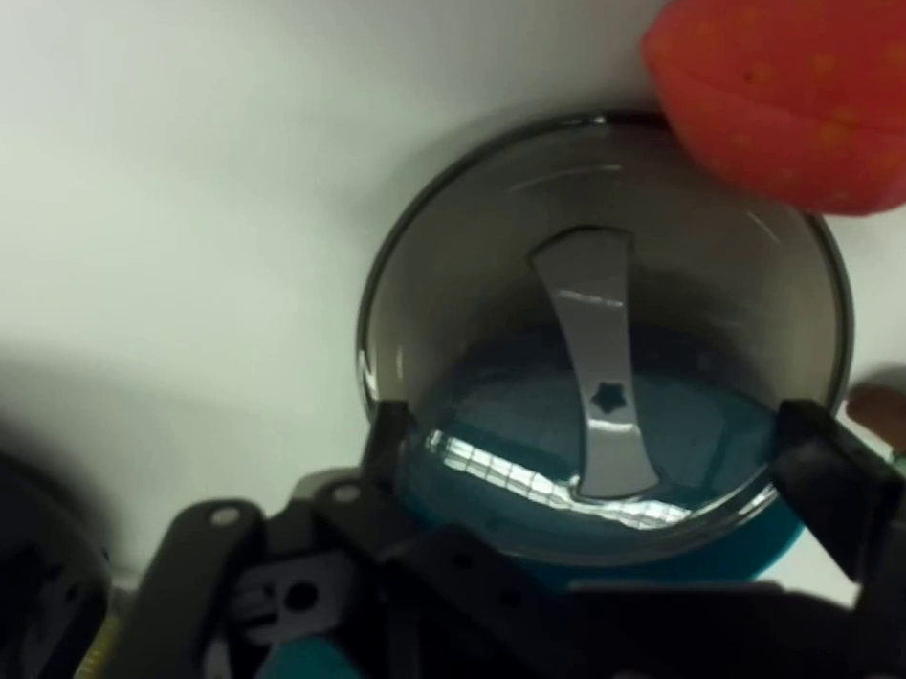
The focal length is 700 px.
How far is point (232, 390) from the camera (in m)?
0.202
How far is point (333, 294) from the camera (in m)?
0.178
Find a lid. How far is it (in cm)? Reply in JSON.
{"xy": [606, 307], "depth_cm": 14.4}
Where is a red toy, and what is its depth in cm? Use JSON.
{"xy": [844, 94], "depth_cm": 9.3}
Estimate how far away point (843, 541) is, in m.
0.133
